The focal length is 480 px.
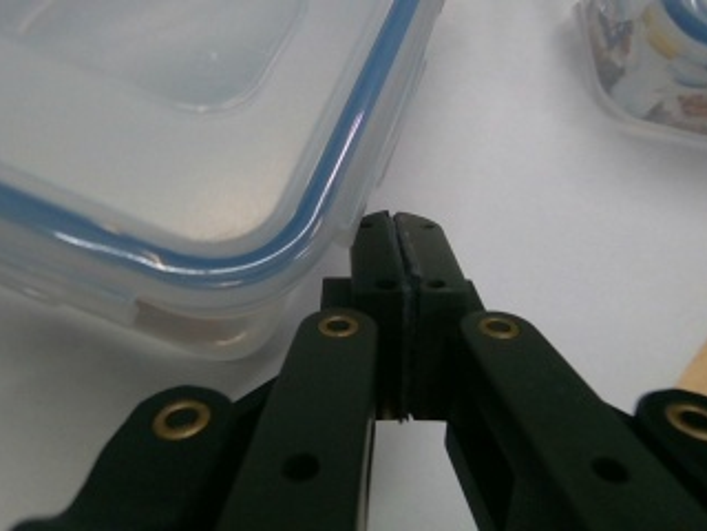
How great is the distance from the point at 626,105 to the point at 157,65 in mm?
179

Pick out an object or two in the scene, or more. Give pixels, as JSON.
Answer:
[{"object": "blue-rimmed lid", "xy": [144, 133]}]

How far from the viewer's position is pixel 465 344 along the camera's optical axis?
7.5 cm

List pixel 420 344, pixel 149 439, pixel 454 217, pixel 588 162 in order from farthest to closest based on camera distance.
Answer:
pixel 588 162, pixel 454 217, pixel 420 344, pixel 149 439

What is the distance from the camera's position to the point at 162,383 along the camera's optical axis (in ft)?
0.390

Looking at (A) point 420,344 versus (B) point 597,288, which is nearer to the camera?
(A) point 420,344

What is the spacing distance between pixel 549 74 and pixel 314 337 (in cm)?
18.0

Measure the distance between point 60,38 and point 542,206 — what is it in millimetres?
170

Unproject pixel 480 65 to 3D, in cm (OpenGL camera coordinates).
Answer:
(5.2, 8.1, -19.4)

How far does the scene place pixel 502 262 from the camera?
0.156 metres

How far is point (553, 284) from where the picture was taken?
0.516 feet

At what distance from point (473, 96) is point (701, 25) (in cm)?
7.4

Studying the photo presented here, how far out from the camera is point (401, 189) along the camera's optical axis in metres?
0.159

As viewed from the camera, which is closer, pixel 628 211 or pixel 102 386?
pixel 102 386

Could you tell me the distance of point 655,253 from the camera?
6.82 inches

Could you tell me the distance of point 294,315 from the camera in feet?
0.406

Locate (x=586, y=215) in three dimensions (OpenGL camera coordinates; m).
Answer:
(0.085, 0.018, -0.173)

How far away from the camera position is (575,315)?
0.506 ft
